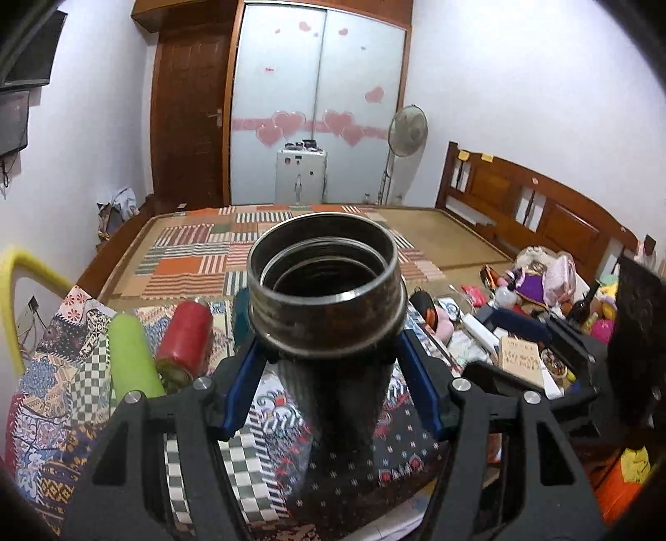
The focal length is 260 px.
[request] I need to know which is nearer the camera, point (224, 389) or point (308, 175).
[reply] point (224, 389)
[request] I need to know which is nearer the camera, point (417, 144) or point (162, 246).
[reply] point (162, 246)
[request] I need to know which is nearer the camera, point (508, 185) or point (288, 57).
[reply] point (508, 185)
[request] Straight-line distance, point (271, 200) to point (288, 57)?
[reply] 1.30 m
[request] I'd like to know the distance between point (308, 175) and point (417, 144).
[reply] 0.88 m
